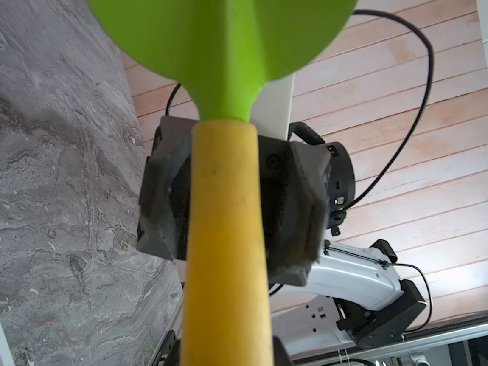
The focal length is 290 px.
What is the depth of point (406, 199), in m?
0.752
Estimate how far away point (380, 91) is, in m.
0.739
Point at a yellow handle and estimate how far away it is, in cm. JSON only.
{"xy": [227, 358], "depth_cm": 6.6}
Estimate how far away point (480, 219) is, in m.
0.733
